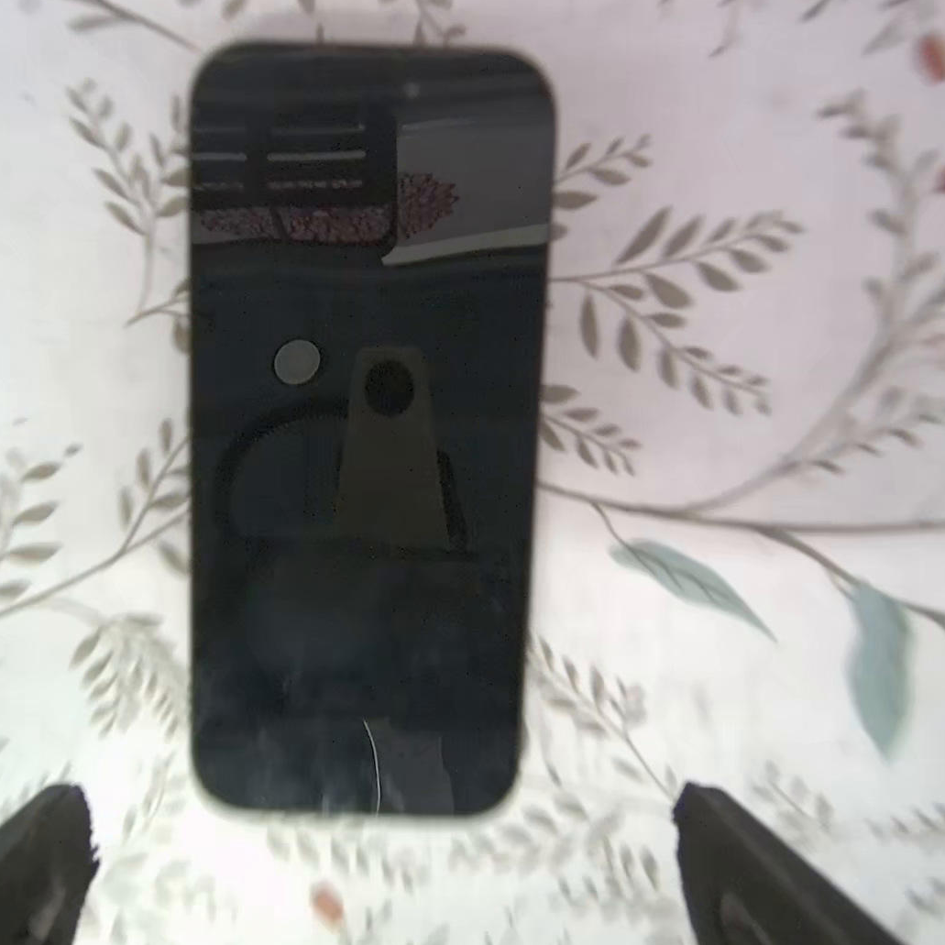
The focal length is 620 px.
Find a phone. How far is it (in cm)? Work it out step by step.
Location: (368, 432)
Edges: (190, 427), (535, 433)
Span in pixels = √((535 − 190)² + (433 − 427)²) = 345 px
True span ≈ 7.1 cm
Depth = focal length × true span ÷ span in pixels = 620 × 7.1 ÷ 345 = 12.8 cm
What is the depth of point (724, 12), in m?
0.128
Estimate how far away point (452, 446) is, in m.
0.127
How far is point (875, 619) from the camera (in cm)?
13.9
